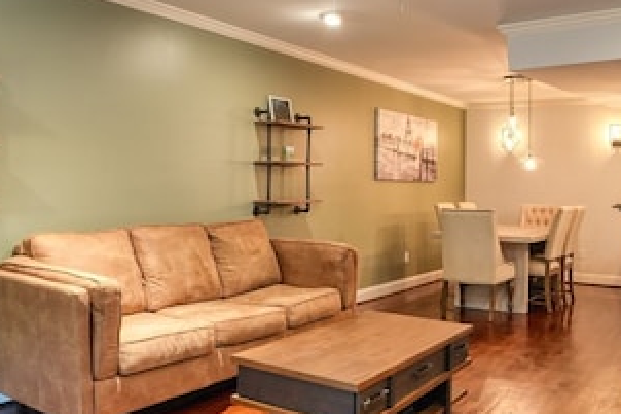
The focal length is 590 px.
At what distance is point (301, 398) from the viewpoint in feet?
8.21

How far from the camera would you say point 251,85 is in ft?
15.6

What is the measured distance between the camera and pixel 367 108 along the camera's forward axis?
6.12 m

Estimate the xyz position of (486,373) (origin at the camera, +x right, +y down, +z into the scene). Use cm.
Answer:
(113, 106, 375)

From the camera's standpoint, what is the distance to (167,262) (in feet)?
12.2

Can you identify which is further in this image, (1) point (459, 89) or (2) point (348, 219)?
(1) point (459, 89)

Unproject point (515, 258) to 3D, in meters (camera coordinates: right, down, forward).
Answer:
(1.97, 0.49, 5.57)

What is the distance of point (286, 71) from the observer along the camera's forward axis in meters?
5.09

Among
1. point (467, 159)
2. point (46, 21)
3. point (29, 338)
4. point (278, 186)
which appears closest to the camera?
point (29, 338)

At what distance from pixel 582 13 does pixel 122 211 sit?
3.34 meters

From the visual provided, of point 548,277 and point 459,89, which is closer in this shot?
point 548,277

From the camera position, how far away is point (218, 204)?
4.55 metres

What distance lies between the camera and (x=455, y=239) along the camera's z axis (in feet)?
17.2

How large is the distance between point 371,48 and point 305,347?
3120 mm

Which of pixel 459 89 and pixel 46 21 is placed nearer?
pixel 46 21

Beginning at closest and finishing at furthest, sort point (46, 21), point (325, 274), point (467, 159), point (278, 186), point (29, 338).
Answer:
point (29, 338) → point (46, 21) → point (325, 274) → point (278, 186) → point (467, 159)

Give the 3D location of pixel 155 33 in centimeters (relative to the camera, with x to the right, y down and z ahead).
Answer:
(-104, -118, 404)

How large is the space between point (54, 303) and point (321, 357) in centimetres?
121

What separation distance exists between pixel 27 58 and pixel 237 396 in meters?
2.20

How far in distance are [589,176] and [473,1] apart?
4.29m

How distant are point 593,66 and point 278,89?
2.47 metres

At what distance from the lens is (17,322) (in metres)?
2.93

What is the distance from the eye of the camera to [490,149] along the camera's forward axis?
26.0ft
